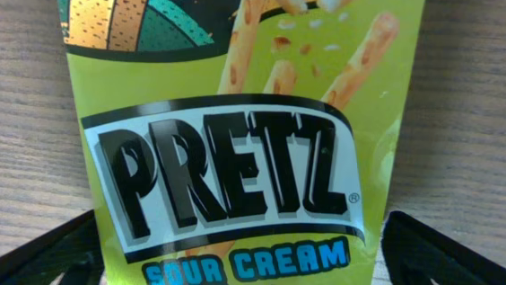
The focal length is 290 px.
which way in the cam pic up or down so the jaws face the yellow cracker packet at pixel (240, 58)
Up.
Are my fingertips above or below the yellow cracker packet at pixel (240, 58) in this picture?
Below.
